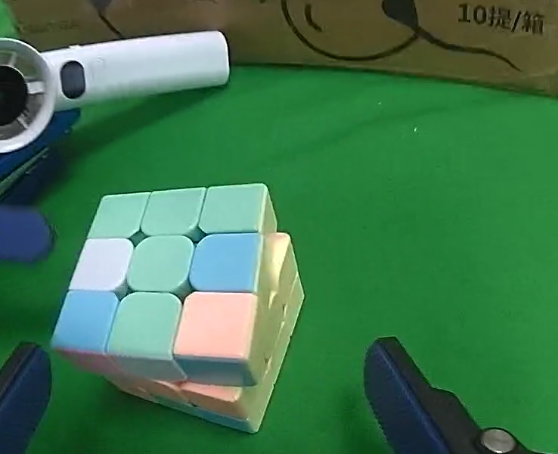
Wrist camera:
Estimate the camera's range to point (144, 28). Measure in centimetres. Number only.
Answer:
27.9
Depth of point (452, 408) from the viewer? Measure in centimetres. Number only.
Answer:
8.7
Depth estimate for point (426, 163), please. Measure in centimetres. Number only.
Answer:
21.4
Camera-to-point (537, 265) range? Measure in centimetres. Number only.
Answer:
17.2
For point (153, 259) and point (21, 106), whose distance to the camera is larger?
Answer:
point (21, 106)
what is distance of point (32, 65) to the camera
Measure in centimetres. Number only.
Answer:
19.8
